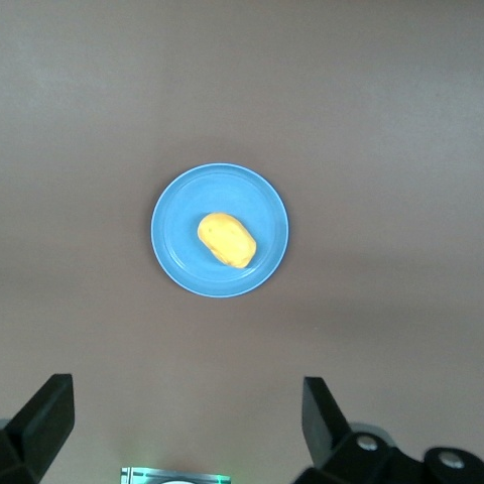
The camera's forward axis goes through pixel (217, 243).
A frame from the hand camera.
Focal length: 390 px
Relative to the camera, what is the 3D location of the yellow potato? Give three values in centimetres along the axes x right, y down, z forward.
(0.7, -1.5, 53.9)
